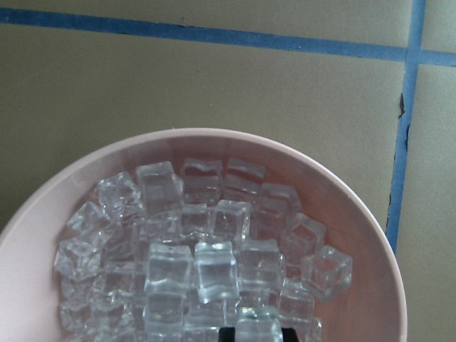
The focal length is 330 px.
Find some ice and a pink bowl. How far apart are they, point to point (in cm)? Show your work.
Ice: at (325, 270), depth ≈ 19.6 cm
Pink bowl: at (369, 313), depth ≈ 18.1 cm
Offset across the image ≈ 2.8 cm
Depth offset = 19.6 - 18.1 = 1.5 cm
Distance = √(offset across the image² + depth offset²) = √(2.8² + 1.5²) = 3.2 cm
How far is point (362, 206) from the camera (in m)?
0.152
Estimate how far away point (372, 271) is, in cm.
17.2
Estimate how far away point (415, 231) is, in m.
0.264
